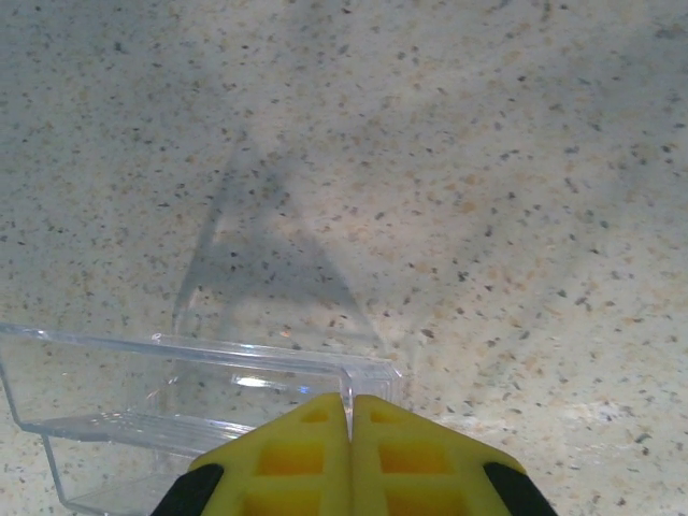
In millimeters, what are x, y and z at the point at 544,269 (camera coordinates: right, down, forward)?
(63, 2, 132)

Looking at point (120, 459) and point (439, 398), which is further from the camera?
point (120, 459)

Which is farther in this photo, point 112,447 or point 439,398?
point 112,447

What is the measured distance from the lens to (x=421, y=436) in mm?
71

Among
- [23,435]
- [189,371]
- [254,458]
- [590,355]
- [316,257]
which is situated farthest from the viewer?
[23,435]

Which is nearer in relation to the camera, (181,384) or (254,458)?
(254,458)

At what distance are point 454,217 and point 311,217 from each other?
2.00 inches

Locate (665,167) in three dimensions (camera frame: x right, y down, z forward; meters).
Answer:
(0.093, -0.028, 0.120)

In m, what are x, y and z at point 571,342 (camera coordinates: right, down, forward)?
(0.071, 0.025, 0.132)

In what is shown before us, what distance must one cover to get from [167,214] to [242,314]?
2.07 inches

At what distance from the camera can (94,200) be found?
184 millimetres

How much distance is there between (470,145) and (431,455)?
0.326ft

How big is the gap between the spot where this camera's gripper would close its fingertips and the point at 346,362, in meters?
0.061

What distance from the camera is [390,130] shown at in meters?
0.143

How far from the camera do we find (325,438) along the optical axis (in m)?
0.071

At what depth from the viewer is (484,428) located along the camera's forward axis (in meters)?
0.142

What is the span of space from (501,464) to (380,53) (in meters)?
0.129

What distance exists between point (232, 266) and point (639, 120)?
0.144 meters

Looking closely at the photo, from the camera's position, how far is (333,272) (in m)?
0.154

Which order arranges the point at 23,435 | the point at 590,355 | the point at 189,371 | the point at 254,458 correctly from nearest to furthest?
1. the point at 254,458
2. the point at 590,355
3. the point at 189,371
4. the point at 23,435

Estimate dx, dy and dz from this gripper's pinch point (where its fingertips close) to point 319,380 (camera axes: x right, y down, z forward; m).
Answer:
(-0.011, 0.009, 0.065)

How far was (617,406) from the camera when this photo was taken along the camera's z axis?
130 millimetres

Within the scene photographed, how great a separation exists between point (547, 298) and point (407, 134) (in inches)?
2.75

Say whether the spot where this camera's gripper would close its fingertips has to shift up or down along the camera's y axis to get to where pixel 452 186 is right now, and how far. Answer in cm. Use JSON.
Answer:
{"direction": "up", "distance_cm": 6.0}

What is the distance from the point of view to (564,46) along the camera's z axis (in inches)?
4.92

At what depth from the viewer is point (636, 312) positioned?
4.94 inches

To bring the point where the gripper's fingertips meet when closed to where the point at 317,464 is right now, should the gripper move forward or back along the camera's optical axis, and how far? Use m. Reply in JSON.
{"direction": "back", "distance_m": 0.023}
